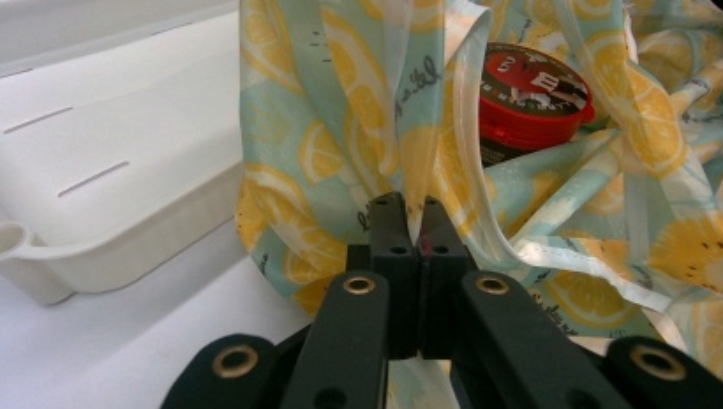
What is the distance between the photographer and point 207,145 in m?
0.222

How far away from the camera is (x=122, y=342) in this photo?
0.149 m

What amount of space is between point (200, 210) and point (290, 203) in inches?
2.30

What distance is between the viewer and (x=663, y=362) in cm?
5.5

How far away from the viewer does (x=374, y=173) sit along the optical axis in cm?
12.2

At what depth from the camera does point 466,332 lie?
0.230 feet

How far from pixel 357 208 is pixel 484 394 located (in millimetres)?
73

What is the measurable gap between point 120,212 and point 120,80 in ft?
0.380

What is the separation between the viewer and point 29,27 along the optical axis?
0.241 m

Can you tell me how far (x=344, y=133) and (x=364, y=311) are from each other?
0.073m

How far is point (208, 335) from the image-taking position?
0.509ft

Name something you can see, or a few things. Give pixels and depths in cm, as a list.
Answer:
- red-lidded round container (531, 96): 16.0 cm
- white tray (97, 168): 20.1 cm
- bag (344, 104): 11.9 cm

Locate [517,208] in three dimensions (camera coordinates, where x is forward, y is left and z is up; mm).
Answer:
(152, -62, -2)

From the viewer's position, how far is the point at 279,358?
5.9 centimetres

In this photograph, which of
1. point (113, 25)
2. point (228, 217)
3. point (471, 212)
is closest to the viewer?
point (471, 212)

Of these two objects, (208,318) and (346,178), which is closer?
(346,178)

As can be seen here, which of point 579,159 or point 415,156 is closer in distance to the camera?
point 415,156

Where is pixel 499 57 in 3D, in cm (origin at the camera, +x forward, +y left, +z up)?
(17.6, -6.5, 6.9)
